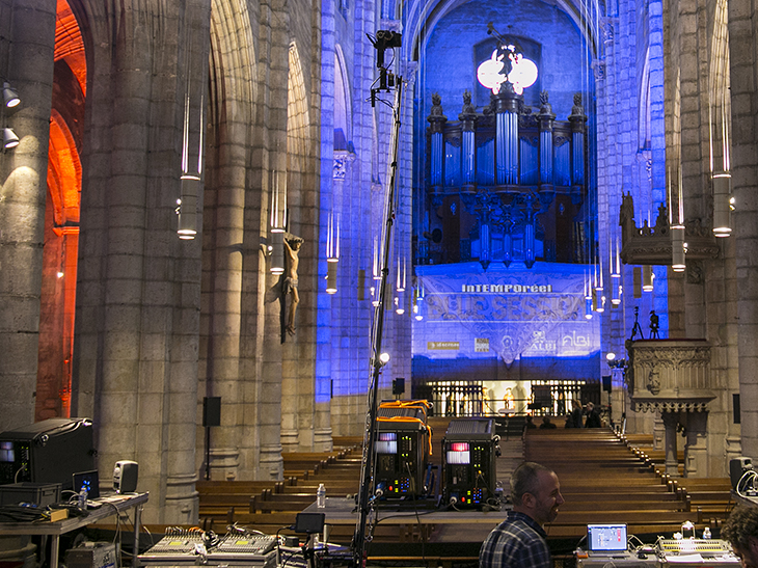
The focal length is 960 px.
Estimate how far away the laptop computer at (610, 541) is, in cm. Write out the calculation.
Opposite edges: (587, 539), (627, 539)
Real size ~ 30.1 cm
Size in the image = 627 - 587 = 40 px
Depth = focal length * real size / size in the image = 960 * 30.1 / 40 = 722.4 cm
